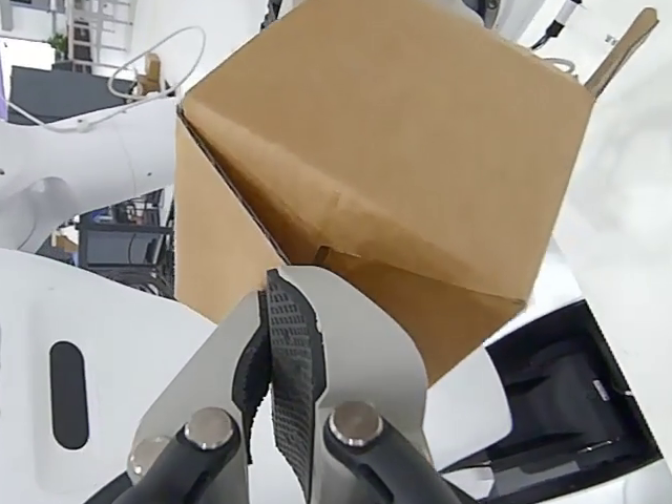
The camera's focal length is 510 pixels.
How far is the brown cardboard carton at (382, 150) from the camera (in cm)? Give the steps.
Actual span ~ 9.1 cm
Opposite edges: (186, 96), (561, 201)
Apparent span = sqrt((561 - 186)**2 + (201 - 96)**2) = 389 px
Distance = focal length * actual span / apparent span = 510 * 9.1 / 389 = 11.9 cm
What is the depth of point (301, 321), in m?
0.107
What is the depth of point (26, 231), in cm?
45.5
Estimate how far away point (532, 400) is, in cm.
96.3
